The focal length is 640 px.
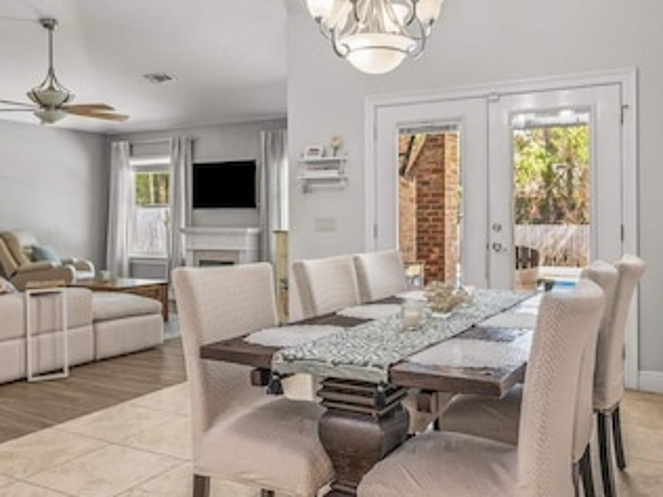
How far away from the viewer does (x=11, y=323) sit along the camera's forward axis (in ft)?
14.9

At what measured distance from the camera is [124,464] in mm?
3005

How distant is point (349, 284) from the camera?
302cm

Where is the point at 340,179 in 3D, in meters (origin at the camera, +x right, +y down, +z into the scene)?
(0.08, -0.56, 5.05)

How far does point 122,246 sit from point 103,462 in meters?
7.54

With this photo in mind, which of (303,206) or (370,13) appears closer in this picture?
(370,13)

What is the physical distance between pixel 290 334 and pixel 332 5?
1.48 metres

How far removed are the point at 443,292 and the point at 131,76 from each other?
573 centimetres

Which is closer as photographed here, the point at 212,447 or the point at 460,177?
the point at 212,447

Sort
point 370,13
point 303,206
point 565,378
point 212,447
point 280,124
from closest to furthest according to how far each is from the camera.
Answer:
point 565,378 < point 212,447 < point 370,13 < point 303,206 < point 280,124

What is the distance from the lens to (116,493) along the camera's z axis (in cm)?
268

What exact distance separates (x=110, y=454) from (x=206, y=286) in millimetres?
1529

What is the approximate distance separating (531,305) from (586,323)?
1299mm

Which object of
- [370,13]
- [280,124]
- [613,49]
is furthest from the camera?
[280,124]

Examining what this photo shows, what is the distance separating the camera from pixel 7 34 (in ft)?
18.9

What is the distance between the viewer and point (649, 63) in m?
3.92

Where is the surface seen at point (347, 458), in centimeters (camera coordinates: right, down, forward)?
(5, 57, 179)

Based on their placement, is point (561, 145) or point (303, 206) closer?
point (561, 145)

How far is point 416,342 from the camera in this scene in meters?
1.94

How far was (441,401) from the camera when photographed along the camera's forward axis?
2.53 m

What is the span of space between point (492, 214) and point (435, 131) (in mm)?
753

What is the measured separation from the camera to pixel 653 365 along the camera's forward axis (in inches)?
159

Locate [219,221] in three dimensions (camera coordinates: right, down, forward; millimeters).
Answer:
(-1625, -416, 9360)
